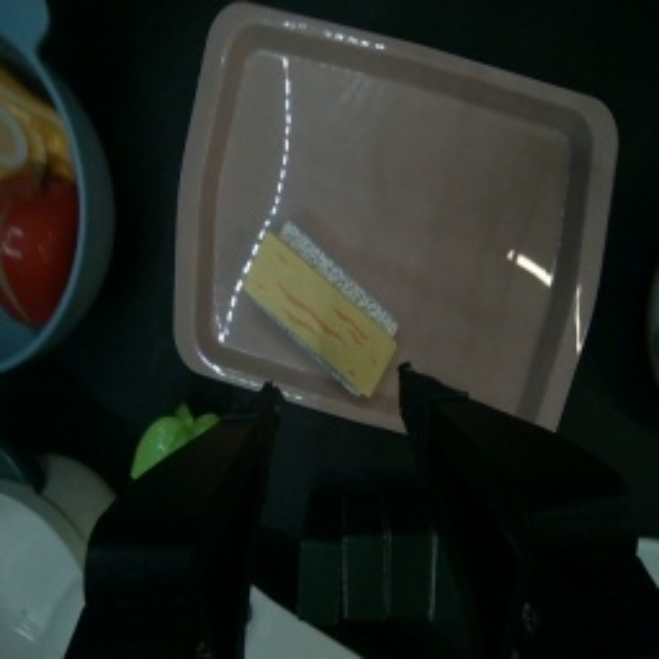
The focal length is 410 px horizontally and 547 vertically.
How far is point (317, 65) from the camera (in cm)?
23.3
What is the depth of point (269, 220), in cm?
24.0
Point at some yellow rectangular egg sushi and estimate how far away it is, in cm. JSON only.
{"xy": [323, 307], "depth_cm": 21.6}
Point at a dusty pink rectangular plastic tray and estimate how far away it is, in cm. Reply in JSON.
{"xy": [490, 220], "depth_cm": 23.3}
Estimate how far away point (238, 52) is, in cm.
23.3
